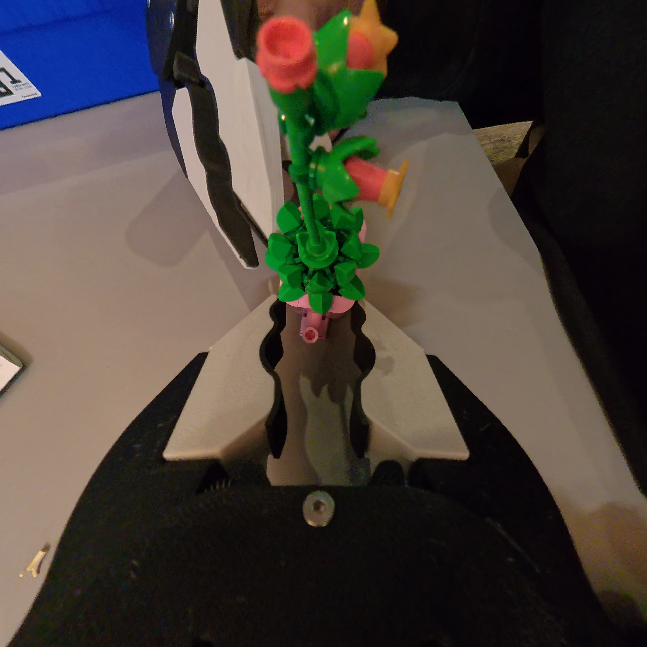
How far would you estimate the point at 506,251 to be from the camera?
0.600ft

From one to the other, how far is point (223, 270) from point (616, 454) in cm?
25.0

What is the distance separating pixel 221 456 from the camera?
6.2 centimetres

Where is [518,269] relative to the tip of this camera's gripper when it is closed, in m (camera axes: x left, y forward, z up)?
(-0.128, 0.026, 0.021)

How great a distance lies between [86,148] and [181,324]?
0.559ft

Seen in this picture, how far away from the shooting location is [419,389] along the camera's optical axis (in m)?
0.080

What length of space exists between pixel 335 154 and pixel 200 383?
72 millimetres

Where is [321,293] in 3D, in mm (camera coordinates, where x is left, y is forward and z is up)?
(1, 106, 12)

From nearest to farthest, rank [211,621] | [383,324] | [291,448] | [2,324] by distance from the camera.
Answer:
[211,621] → [383,324] → [291,448] → [2,324]

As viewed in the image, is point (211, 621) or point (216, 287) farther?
point (216, 287)

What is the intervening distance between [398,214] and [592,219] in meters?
0.112

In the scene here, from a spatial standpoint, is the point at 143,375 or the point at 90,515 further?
the point at 143,375

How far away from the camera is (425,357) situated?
9.2 cm

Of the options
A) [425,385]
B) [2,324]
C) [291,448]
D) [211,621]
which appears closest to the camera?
[211,621]

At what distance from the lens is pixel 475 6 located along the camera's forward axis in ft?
0.574

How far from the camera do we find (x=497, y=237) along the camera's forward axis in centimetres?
18.6

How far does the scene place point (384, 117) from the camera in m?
0.218

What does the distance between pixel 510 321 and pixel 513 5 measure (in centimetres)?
20.4

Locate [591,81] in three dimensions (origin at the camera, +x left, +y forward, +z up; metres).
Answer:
(-0.137, 0.138, 0.123)

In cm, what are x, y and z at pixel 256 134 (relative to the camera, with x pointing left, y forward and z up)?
(2.5, 10.0, 7.0)

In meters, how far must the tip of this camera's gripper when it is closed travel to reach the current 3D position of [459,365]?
0.090

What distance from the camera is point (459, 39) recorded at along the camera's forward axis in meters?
0.187

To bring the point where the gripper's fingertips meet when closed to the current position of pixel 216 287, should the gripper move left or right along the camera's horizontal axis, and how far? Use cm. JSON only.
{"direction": "left", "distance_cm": 7.0}

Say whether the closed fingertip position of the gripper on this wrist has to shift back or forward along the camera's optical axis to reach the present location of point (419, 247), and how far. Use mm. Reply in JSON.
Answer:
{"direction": "forward", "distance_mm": 32}

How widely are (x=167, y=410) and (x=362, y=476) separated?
4.40 inches

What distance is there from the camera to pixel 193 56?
0.134 metres

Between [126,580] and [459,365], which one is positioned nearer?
[126,580]
